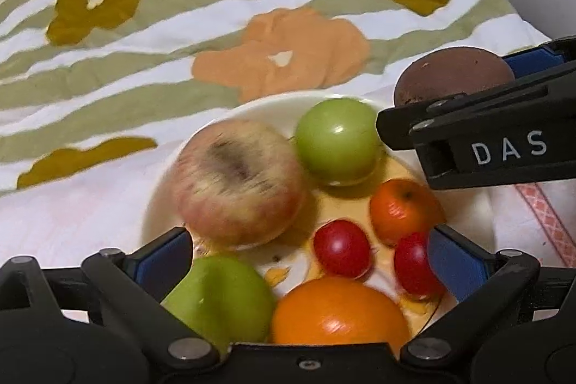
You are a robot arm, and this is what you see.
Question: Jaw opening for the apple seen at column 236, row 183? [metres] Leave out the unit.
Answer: 0.068

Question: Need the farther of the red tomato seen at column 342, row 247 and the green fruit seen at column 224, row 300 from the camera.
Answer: red tomato

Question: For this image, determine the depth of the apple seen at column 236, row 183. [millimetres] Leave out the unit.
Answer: 194

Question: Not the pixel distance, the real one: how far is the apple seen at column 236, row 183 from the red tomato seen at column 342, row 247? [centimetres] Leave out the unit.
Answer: 6.3

